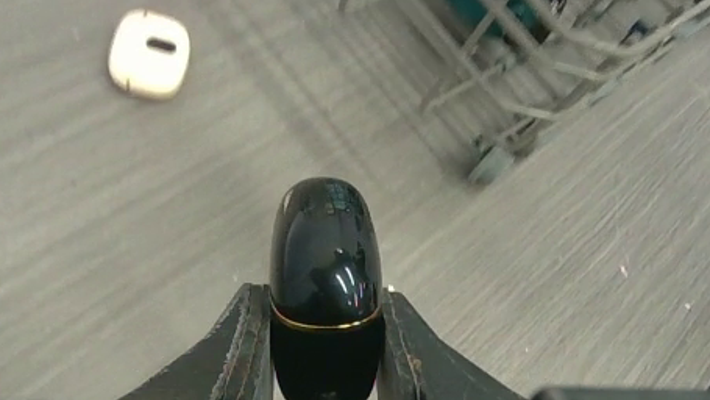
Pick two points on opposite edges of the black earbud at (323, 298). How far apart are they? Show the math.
Real span ≈ 2.1 cm
Endpoints: (272, 298), (379, 298)
Apparent span = 379 - 272 = 107 px
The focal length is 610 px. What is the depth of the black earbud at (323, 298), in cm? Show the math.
Depth = focal length × real span / apparent span = 610 × 2.1 / 107 = 12.0 cm
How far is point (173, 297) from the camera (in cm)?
33.2
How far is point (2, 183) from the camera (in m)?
0.328
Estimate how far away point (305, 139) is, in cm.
40.1
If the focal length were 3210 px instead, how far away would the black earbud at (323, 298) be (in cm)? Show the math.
Depth = focal length × real span / apparent span = 3210 × 2.1 / 107 = 63.0 cm
